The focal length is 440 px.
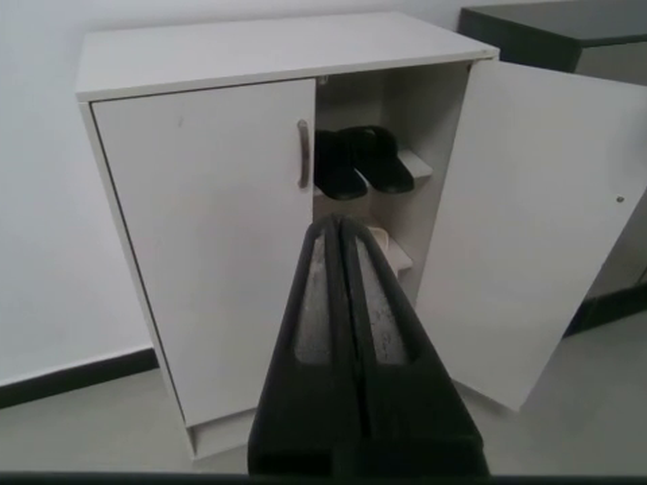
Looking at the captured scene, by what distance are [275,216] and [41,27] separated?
413 mm

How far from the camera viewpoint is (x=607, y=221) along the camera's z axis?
22.82 inches

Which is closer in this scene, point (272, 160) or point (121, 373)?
point (272, 160)

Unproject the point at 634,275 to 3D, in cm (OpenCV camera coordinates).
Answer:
(75.4, 8.1, 110.7)

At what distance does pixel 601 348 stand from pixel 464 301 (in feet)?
2.086

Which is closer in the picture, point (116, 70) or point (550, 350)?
point (116, 70)

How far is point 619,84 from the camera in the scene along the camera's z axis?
0.497 metres

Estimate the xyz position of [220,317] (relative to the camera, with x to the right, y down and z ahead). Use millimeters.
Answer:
(-151, 109, 636)

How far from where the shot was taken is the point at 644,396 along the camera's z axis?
1067mm

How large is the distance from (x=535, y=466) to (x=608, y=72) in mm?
740

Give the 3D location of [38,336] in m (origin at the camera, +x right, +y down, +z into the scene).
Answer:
(-0.574, 0.189, 0.857)

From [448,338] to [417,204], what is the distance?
0.261 meters

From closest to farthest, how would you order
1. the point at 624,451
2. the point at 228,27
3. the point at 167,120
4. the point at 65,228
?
the point at 167,120
the point at 228,27
the point at 65,228
the point at 624,451

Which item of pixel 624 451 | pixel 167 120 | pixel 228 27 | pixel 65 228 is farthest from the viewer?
pixel 624 451

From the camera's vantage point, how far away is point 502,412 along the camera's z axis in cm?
100.2

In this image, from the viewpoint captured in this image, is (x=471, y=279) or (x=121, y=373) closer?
(x=471, y=279)

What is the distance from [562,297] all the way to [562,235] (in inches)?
4.21

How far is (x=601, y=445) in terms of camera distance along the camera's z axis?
96.8 centimetres

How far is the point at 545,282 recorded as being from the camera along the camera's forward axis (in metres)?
0.671

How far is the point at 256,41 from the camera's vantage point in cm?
55.5

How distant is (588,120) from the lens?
53.1 cm

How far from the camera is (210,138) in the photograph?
475 millimetres

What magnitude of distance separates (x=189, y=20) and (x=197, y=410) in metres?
0.623
